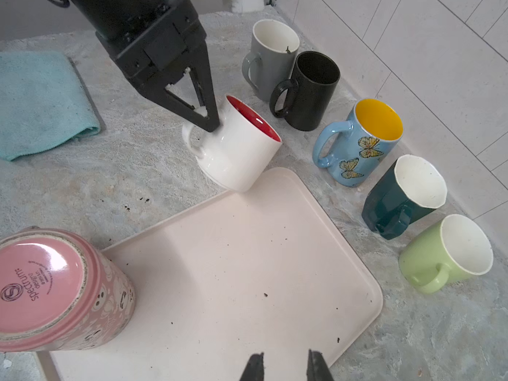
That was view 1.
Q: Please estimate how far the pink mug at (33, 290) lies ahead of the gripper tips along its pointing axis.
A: About 8.3cm.
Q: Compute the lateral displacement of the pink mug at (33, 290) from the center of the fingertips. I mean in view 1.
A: 18.4cm to the left.
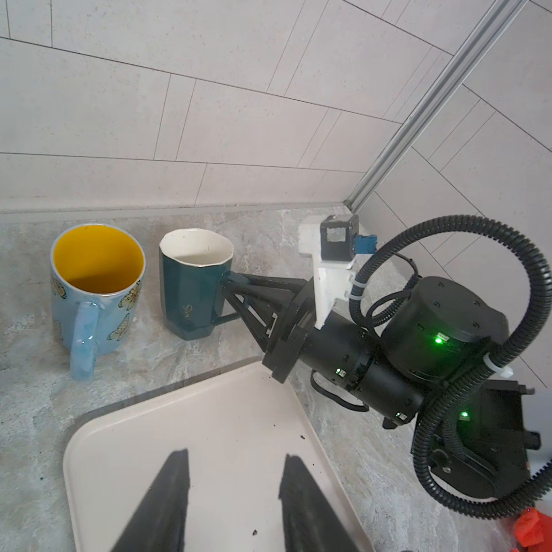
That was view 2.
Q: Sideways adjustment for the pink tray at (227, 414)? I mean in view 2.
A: 0.4cm to the left.
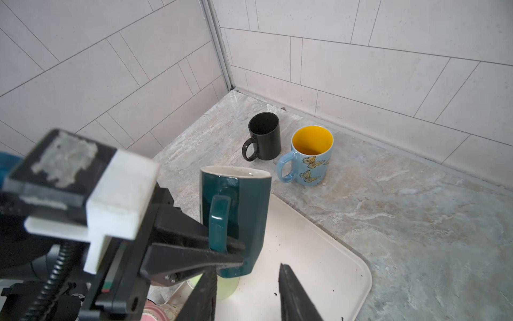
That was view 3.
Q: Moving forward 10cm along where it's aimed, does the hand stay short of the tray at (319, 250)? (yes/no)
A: Yes.
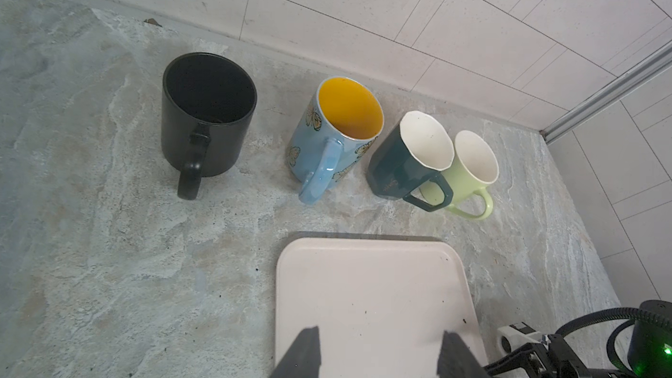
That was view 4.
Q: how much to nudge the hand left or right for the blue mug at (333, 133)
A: 4.4cm to the left.
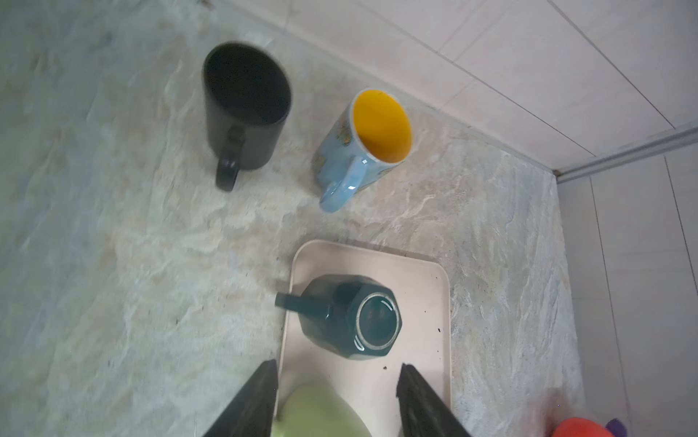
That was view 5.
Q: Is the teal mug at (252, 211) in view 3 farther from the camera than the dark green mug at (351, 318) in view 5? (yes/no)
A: No.
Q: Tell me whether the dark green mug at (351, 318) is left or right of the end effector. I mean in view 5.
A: Right.
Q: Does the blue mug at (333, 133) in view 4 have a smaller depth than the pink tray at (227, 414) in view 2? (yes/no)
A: Yes.
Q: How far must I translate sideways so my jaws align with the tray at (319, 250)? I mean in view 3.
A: 15.2cm to the right.
